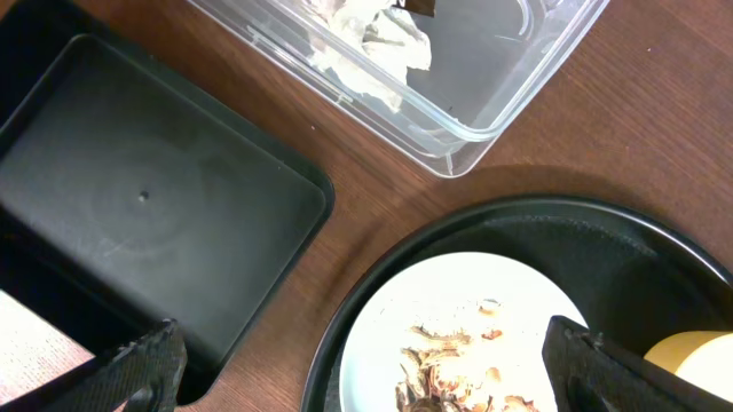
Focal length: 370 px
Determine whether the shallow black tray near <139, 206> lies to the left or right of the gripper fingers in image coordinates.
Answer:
left
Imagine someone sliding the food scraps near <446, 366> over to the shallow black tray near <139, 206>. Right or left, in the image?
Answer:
left
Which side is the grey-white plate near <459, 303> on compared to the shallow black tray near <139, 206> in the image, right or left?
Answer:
right
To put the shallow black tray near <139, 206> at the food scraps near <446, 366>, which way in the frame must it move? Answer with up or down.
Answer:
down
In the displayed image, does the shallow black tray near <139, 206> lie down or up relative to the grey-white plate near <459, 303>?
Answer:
up
